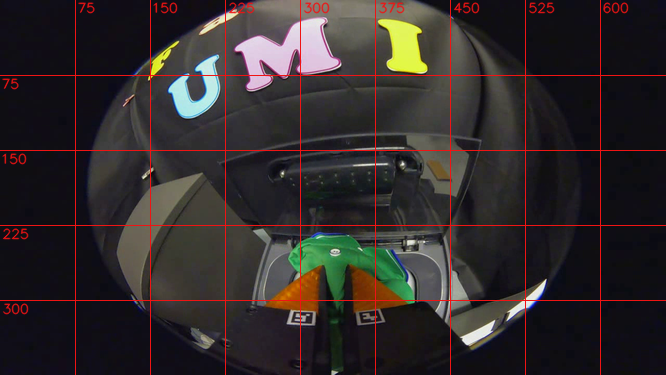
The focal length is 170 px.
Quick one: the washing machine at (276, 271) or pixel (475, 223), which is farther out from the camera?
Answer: pixel (475, 223)
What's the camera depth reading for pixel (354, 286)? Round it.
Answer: about 10cm
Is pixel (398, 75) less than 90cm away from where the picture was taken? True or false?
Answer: true
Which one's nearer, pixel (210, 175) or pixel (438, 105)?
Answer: pixel (438, 105)
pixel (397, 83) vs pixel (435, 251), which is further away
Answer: pixel (397, 83)
